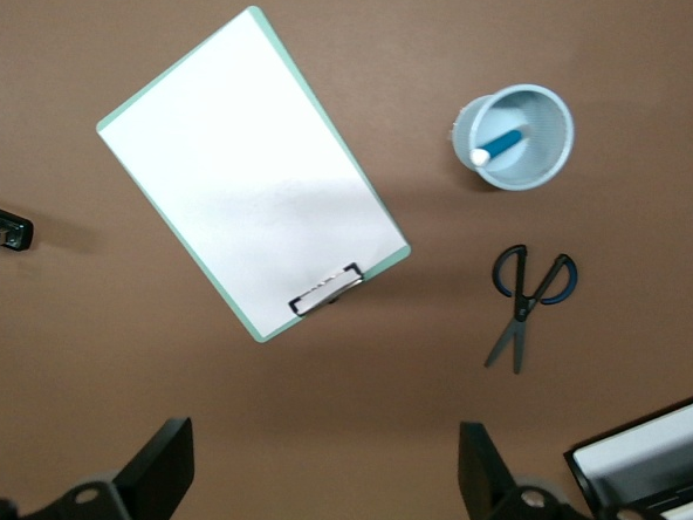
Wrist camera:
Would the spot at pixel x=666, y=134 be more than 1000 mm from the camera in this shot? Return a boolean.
False

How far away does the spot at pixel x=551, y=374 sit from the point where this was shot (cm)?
Looks like 55.5 cm.

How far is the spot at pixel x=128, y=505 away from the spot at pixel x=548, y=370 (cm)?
My estimate is 54.3 cm.

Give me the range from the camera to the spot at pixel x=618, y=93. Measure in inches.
Looks like 18.3 in.

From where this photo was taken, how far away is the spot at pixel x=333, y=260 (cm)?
Looks like 52.9 cm.

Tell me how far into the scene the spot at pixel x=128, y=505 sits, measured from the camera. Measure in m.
It's roughly 0.112 m from the lens.

